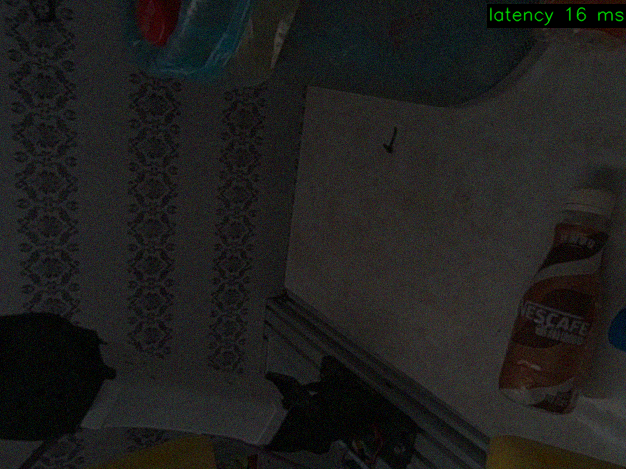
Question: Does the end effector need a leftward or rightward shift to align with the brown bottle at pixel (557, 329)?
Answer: Right, as far as I can tell.

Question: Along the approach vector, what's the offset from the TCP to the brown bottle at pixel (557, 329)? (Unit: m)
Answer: 0.206 meters more.

